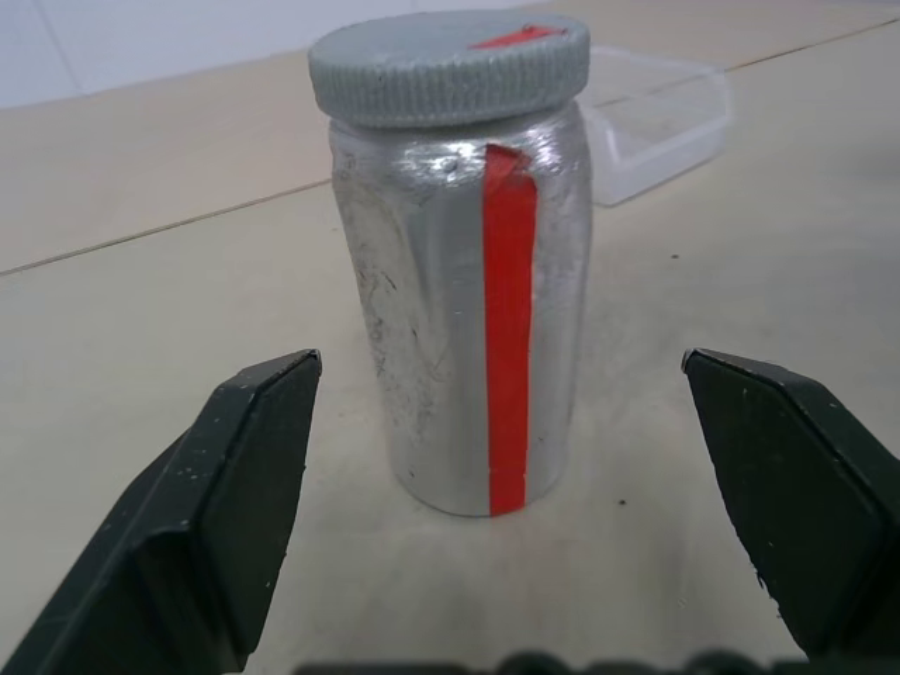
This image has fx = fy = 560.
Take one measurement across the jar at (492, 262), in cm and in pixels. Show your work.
Actual span ≈ 4.6 cm
Edge pixels: (354, 265), (587, 261)
Span in the image = √((587 - 354)² + (265 - 261)²) = 233 px
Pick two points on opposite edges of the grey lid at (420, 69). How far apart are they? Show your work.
Actual span ≈ 4.5 cm
Edge pixels: (311, 75), (590, 62)
Span in the image = √((590 - 311)² + (75 - 62)²) = 279 px
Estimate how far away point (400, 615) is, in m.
0.123
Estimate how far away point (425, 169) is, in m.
0.088
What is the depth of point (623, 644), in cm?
11.3
